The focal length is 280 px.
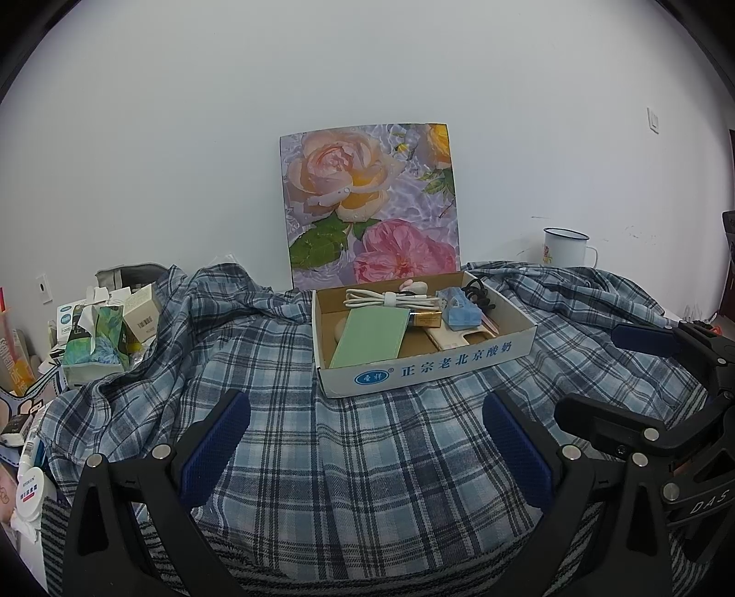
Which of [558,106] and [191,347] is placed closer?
[191,347]

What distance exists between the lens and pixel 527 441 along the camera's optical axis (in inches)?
2.79

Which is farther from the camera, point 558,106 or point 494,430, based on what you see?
point 558,106

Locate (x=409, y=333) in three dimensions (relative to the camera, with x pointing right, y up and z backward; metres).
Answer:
(0.051, -0.030, -0.344)

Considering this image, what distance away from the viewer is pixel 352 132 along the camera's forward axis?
1.344 feet

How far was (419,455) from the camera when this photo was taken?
19.2 cm

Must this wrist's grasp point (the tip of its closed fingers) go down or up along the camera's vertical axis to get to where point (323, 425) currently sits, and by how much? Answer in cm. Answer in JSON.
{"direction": "down", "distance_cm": 5.9}

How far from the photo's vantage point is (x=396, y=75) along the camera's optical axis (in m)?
0.385

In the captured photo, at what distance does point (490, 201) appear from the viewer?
509 mm

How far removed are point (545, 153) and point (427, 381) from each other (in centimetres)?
58.6

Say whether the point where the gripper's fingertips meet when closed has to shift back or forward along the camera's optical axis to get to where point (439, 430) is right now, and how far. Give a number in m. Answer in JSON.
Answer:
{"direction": "forward", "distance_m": 0.082}

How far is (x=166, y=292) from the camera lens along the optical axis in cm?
40.2

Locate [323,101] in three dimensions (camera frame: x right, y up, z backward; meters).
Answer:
(-0.078, 0.367, -0.394)

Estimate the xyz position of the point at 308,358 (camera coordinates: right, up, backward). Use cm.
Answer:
(-6.9, -5.8, -32.2)

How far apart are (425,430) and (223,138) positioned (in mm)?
544

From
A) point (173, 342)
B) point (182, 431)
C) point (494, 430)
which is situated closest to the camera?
point (494, 430)

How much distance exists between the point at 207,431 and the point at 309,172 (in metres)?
0.445

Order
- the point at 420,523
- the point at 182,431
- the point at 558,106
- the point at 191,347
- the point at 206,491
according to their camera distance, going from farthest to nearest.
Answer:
the point at 558,106, the point at 191,347, the point at 182,431, the point at 420,523, the point at 206,491

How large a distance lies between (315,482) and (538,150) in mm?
701

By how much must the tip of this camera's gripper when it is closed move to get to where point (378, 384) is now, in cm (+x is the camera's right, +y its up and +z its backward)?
(1.1, -3.5, -12.3)

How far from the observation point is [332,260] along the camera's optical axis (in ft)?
1.519

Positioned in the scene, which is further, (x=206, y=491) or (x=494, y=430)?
(x=494, y=430)

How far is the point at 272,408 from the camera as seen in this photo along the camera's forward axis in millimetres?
249

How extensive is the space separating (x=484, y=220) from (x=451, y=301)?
30.1cm

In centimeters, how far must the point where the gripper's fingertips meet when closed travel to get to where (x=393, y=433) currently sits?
10.9

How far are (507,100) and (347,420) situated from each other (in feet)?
2.129

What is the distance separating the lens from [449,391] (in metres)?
0.254
